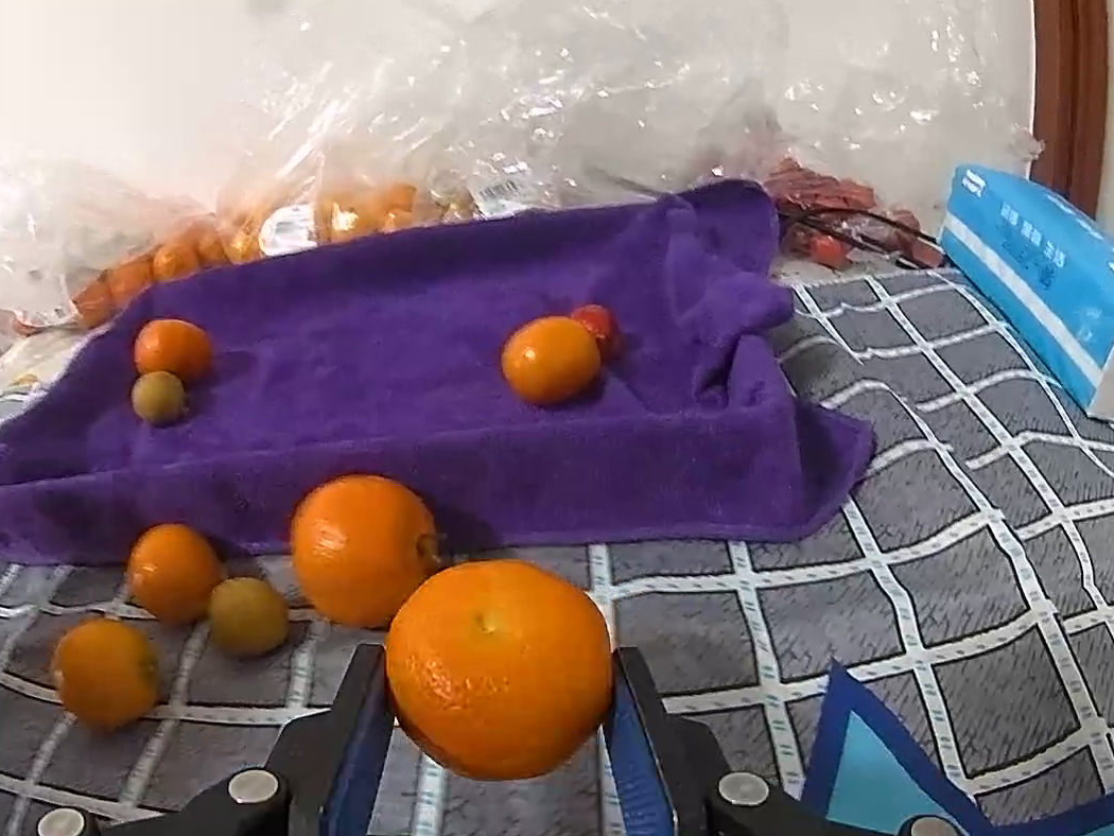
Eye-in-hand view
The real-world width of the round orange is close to 3.8 centimeters.
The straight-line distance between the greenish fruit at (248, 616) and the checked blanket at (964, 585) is 20.7 centimeters.
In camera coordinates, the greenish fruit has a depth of 17.7 centimeters.
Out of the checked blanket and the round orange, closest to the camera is the round orange.
